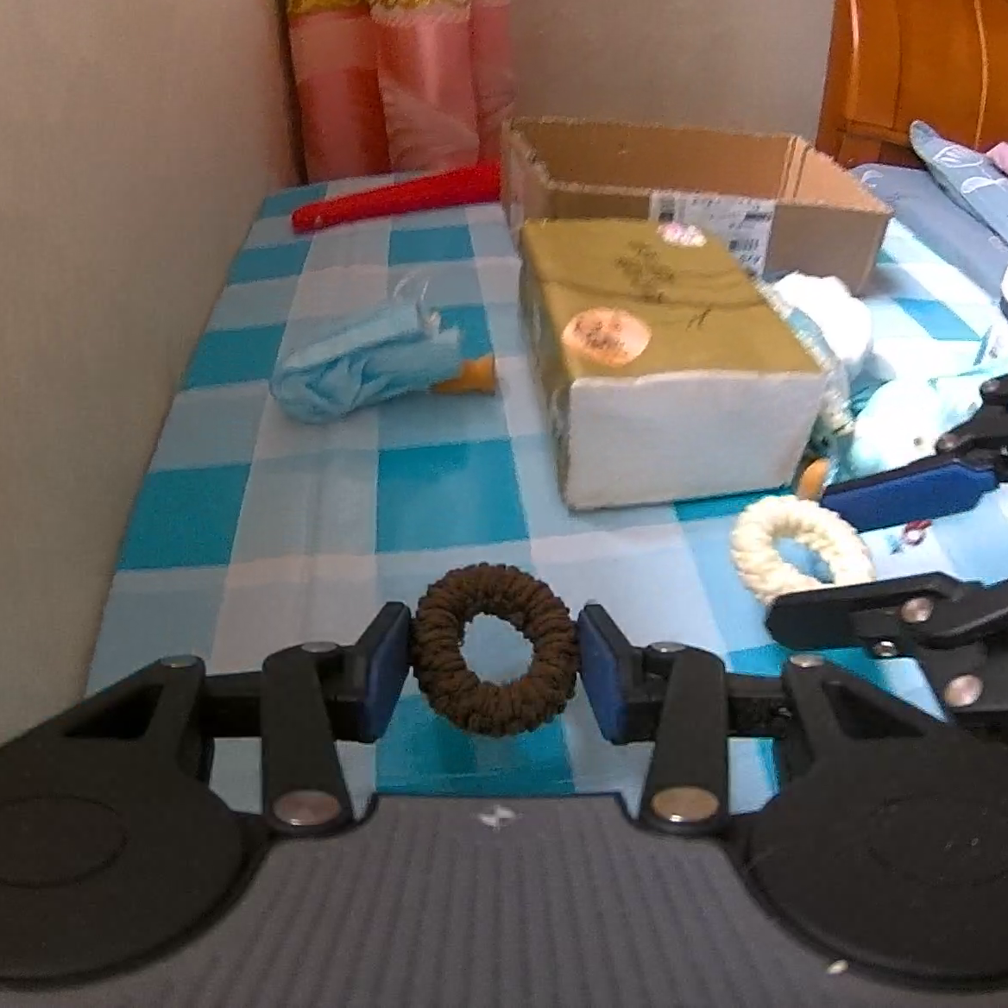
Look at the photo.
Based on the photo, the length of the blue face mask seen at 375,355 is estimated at 8.0 centimeters.
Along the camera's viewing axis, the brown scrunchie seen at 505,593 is 16.1 centimeters out.
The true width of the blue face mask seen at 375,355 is 4.1 centimeters.
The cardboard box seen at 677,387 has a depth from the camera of 20.4 centimeters.
